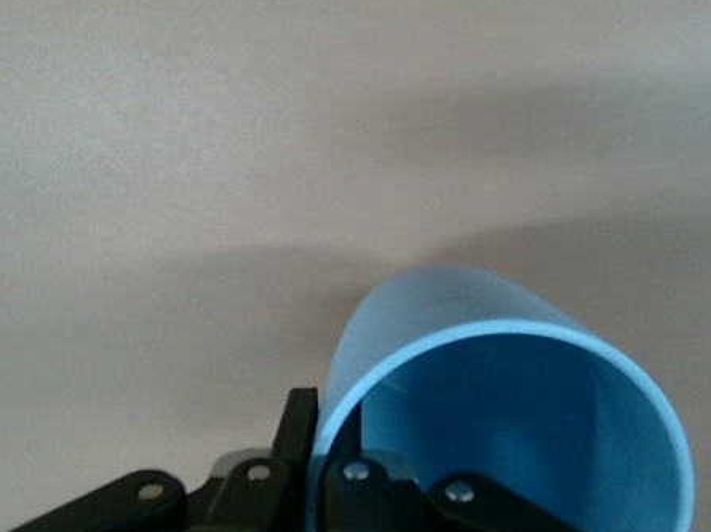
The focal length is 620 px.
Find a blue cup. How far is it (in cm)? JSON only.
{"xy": [472, 376], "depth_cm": 23.0}
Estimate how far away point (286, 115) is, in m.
0.243
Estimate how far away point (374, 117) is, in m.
0.242
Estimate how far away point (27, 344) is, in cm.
25.7
